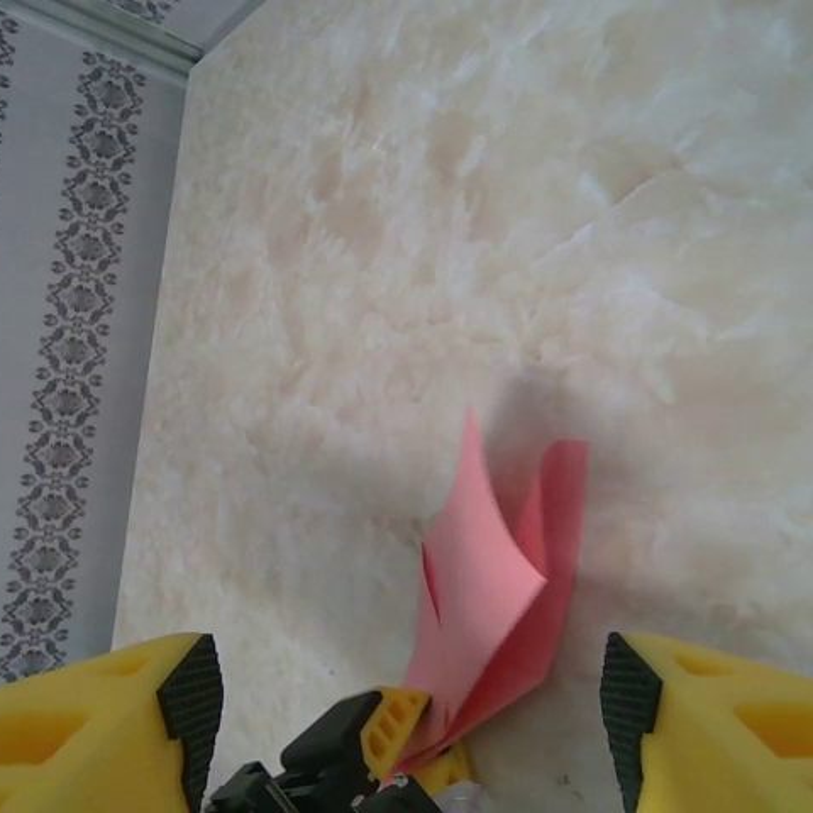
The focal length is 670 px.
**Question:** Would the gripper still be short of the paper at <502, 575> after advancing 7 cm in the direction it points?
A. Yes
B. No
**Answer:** A. Yes

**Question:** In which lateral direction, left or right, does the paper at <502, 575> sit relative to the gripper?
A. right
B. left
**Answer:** A. right

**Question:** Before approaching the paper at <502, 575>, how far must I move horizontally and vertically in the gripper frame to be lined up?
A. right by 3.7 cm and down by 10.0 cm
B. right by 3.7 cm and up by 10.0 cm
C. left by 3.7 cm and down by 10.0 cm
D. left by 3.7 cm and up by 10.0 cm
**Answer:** A. right by 3.7 cm and down by 10.0 cm

